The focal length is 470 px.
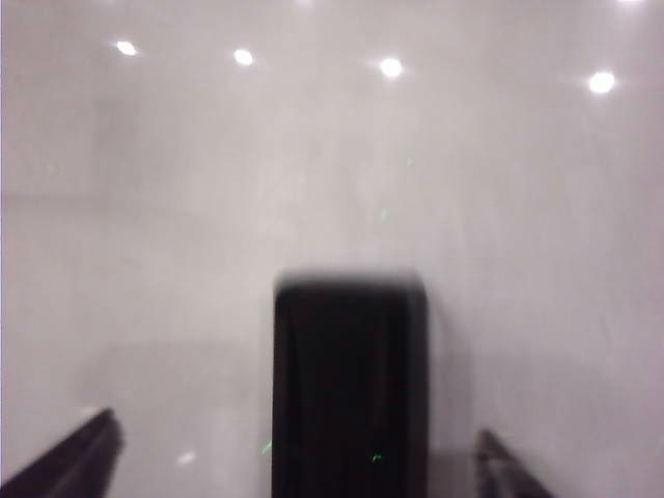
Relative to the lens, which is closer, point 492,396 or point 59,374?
point 492,396

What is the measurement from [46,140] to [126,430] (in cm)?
16.6

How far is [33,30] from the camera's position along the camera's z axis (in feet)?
0.879

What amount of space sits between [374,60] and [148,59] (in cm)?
11.9

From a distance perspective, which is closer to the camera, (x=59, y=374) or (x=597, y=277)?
(x=597, y=277)

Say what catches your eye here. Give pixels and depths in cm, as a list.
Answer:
- eraser (352, 385): 17.2 cm
- board (312, 167): 20.0 cm

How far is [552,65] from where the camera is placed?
0.528ft

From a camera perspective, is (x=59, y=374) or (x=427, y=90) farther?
(x=59, y=374)

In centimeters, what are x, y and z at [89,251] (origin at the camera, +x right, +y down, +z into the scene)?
(-13.5, 0.2, 25.8)

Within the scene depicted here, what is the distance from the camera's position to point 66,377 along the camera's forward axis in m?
0.270

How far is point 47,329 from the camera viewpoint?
276 millimetres

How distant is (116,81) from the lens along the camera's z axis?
0.801ft

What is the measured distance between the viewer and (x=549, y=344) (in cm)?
16.5

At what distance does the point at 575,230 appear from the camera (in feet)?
0.526

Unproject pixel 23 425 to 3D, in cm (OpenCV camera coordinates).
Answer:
(-19.2, 10.9, 28.8)

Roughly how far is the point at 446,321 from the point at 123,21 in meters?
0.216

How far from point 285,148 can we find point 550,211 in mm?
109

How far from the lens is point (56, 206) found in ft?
0.876
